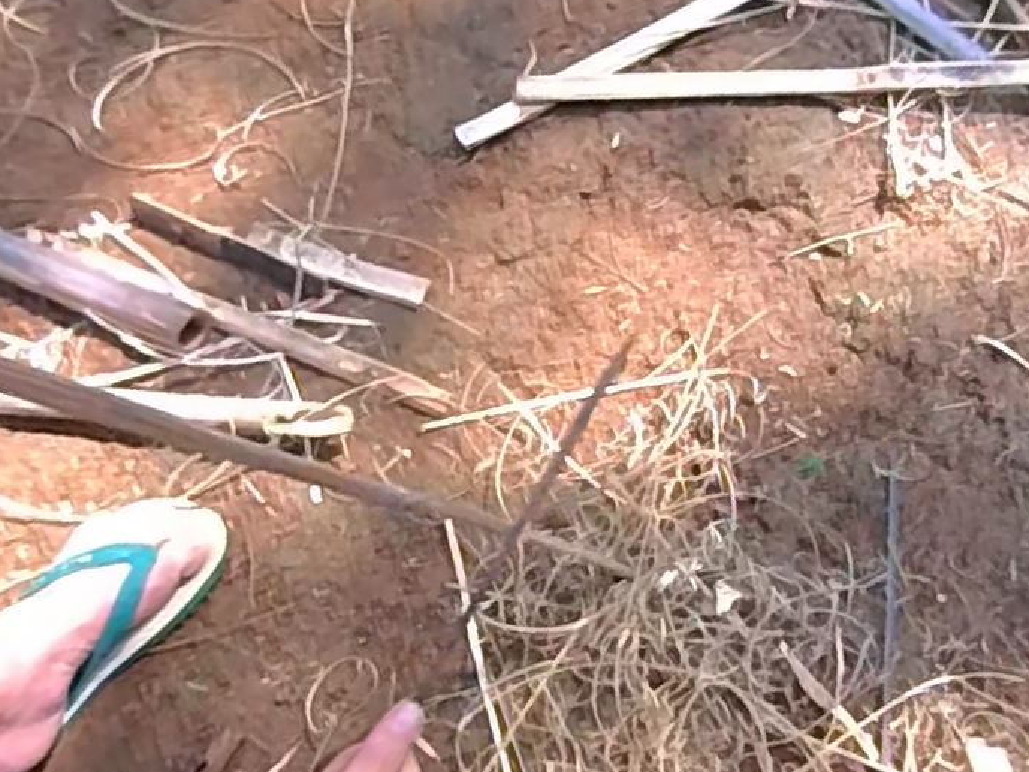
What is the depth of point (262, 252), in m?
0.900
